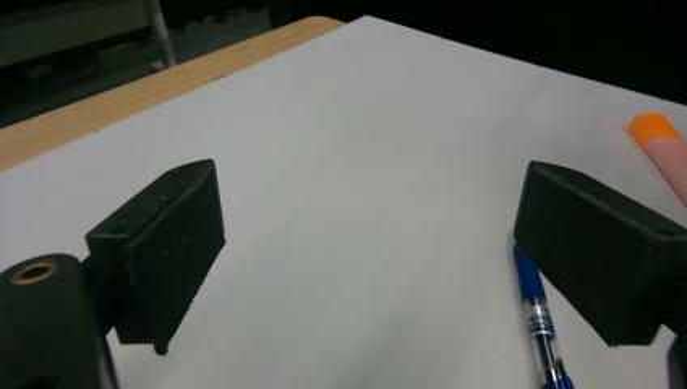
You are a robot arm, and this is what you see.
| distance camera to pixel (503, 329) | 18 centimetres. |
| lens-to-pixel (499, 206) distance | 25 centimetres. |
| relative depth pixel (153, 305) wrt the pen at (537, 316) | -11 centimetres. |
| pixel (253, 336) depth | 17 centimetres. |
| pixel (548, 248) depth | 9 centimetres. |
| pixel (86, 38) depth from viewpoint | 138 centimetres. |
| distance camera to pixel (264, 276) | 20 centimetres. |
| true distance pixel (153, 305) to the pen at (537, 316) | 18 centimetres. |
